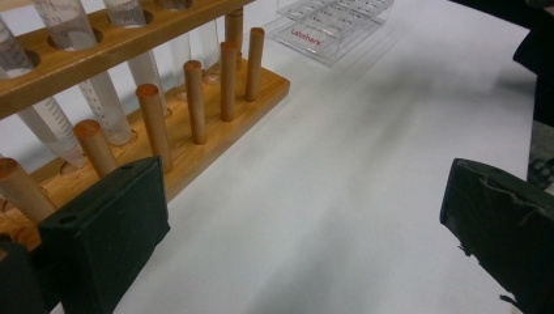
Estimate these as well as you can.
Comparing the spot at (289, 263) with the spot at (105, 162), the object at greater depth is the spot at (289, 263).
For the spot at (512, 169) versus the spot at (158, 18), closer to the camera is the spot at (158, 18).
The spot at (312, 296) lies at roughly 0.15 m from the camera.
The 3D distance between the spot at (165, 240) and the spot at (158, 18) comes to 0.12 m.
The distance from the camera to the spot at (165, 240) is 0.16 m.
